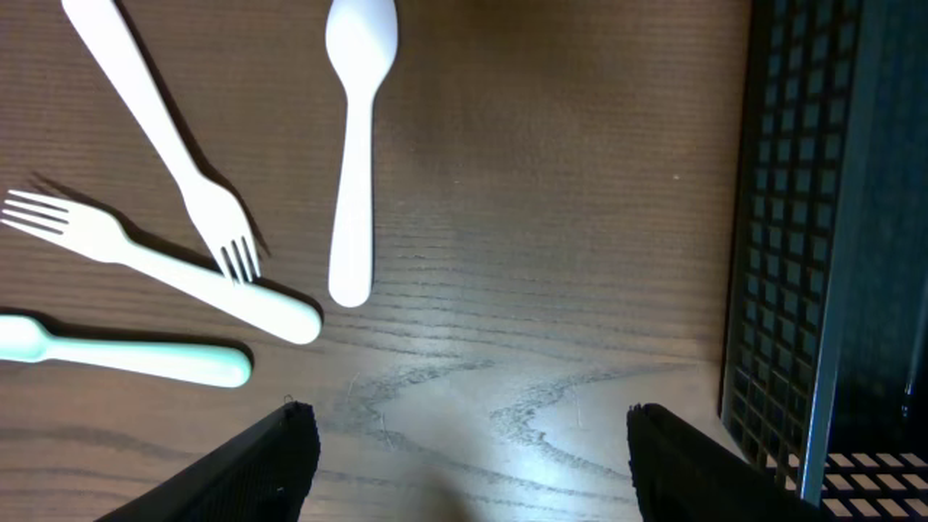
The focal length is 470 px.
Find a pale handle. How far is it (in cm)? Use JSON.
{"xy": [353, 231], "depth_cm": 23.9}
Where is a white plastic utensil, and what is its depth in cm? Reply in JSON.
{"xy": [363, 29], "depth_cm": 21.6}
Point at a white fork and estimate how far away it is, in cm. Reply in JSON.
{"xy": [213, 209], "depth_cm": 23.4}
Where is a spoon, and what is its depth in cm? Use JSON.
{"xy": [195, 363], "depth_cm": 25.0}
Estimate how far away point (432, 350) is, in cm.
25.3
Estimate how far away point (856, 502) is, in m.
0.228
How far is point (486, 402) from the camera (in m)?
0.258
